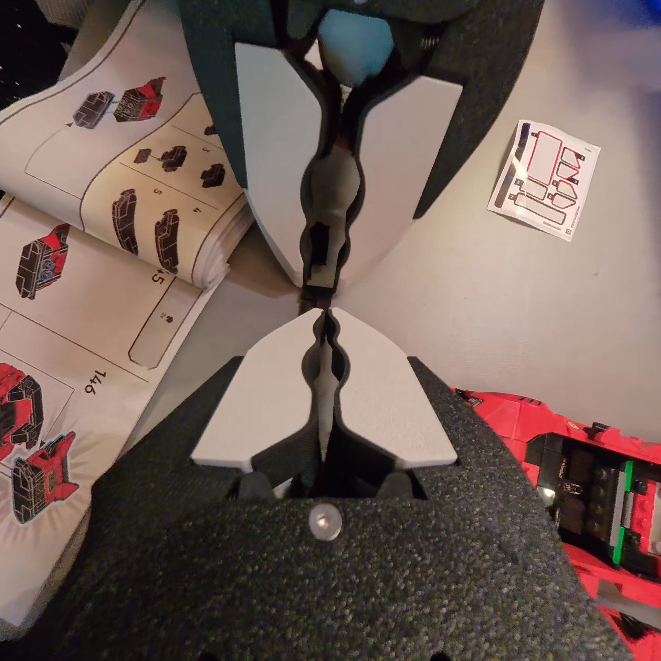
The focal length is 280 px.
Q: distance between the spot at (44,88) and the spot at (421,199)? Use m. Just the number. 0.232
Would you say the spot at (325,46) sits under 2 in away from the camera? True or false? False
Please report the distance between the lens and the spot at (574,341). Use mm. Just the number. 156
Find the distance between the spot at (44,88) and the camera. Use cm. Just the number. 16.4
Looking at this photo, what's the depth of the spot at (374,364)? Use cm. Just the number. 9.3
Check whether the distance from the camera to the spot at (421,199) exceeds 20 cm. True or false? False
